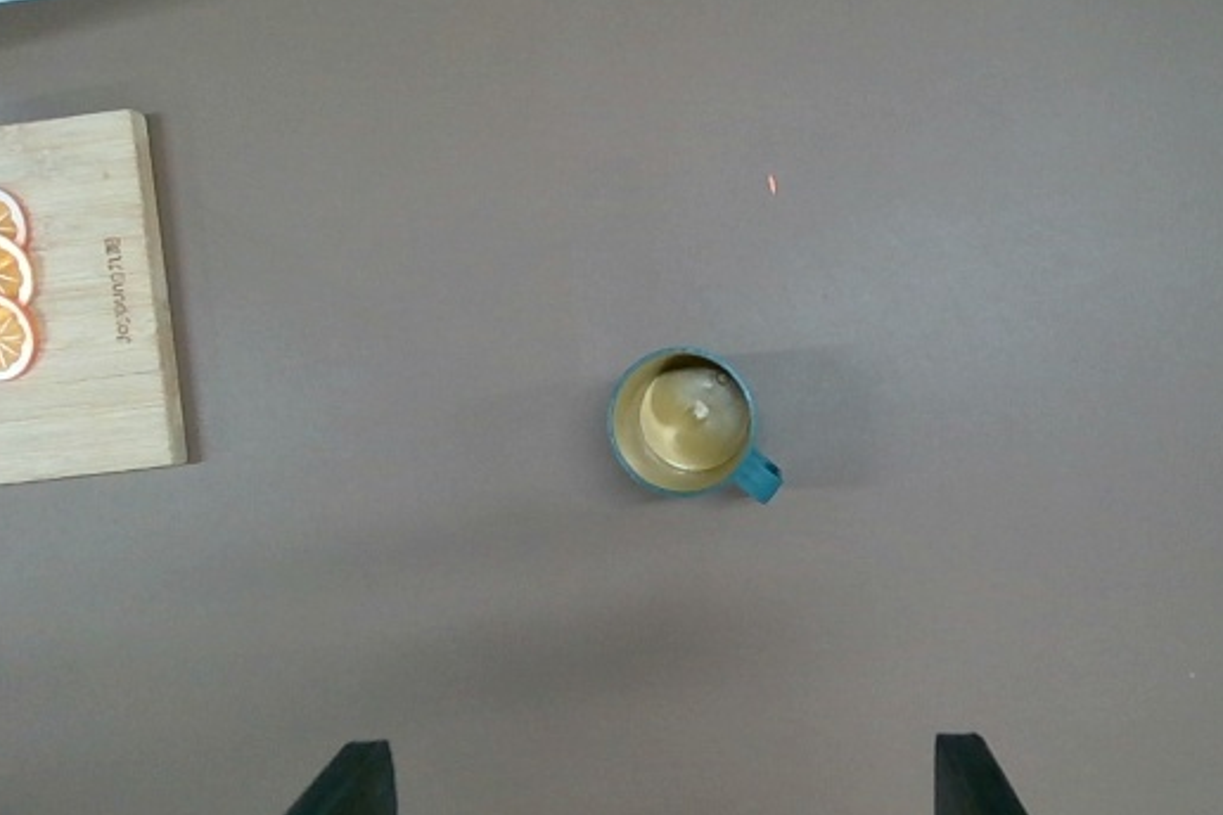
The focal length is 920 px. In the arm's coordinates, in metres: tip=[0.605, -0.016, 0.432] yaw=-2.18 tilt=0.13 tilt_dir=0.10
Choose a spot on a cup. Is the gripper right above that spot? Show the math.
Cup: pixel (681, 422)
Going straight down, the gripper lands at: (761, 500)
Error right in the picture ~ -0.051 m
Error up in the picture ~ 0.051 m
Picture right, in the arm's axes = (cos(yaw), sin(yaw)) = (cos(-2.18), sin(-2.18)) = (-0.572, -0.820)
Picture up, in the arm's axes = (-sin(yaw), cos(yaw)) = (0.820, -0.572)
Move = error right * picture right + error up * picture up = -0.051 * (-0.572, -0.820) + 0.051 * (0.820, -0.572) = (0.071, 0.013) m
Goal = tip + move = (0.605, -0.016) + (0.071, 0.013) = (0.676, -0.003) m
Distance to move = sqrt(0.071**2 + 0.013**2) = 0.072 m
Lined up (within 0.02 m)? 0.072 >= 0.02, so no
